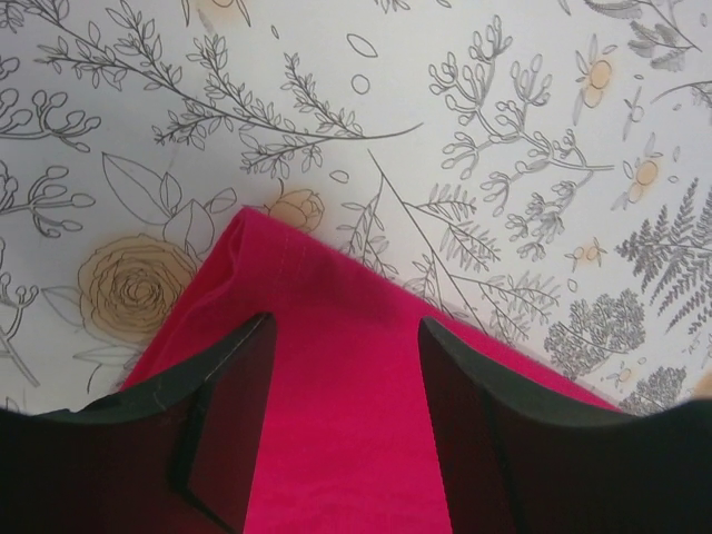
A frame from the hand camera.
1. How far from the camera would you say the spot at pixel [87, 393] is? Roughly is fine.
About 15 centimetres
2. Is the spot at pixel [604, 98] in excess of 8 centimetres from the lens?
Yes
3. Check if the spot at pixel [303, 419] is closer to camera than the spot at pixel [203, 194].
No
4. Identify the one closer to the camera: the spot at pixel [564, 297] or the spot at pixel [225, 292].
The spot at pixel [225, 292]
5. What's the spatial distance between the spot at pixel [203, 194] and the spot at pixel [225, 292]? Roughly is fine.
About 3 centimetres
